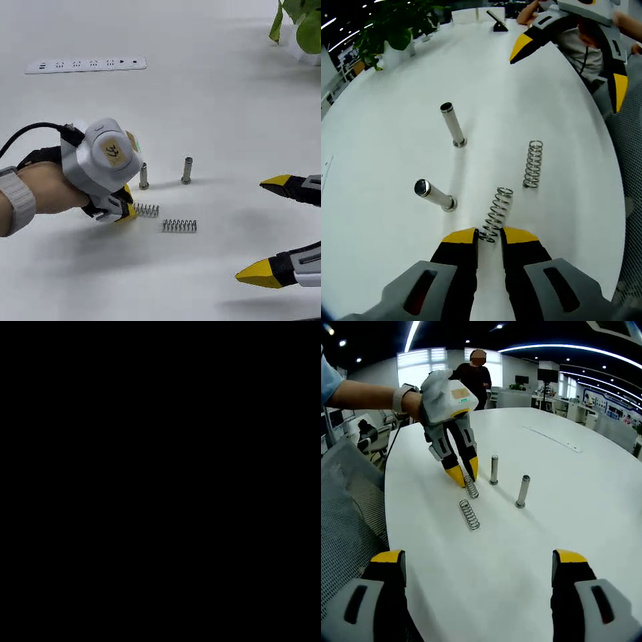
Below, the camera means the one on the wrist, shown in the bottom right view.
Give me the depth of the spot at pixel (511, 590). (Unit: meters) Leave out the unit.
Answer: 0.127
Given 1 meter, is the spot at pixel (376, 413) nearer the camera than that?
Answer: No
